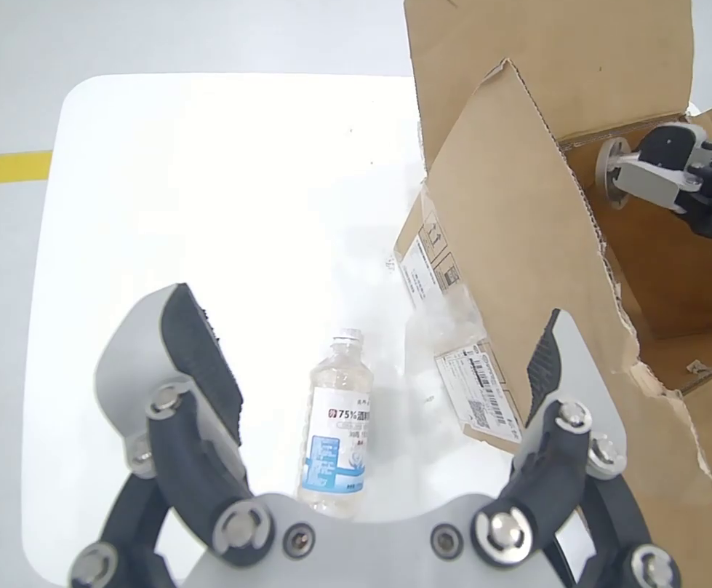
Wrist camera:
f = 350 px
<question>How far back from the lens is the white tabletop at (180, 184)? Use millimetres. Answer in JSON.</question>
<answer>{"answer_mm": 427}</answer>
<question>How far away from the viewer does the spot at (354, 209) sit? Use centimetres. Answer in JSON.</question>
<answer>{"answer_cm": 44.0}</answer>
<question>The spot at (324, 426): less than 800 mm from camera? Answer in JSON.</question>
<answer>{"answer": true}</answer>
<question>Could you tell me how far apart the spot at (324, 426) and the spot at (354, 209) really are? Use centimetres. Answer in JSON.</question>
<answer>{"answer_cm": 26.1}</answer>
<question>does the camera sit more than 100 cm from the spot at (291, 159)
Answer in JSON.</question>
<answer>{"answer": false}</answer>
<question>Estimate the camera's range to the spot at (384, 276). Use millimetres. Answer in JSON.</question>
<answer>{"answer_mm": 422}</answer>
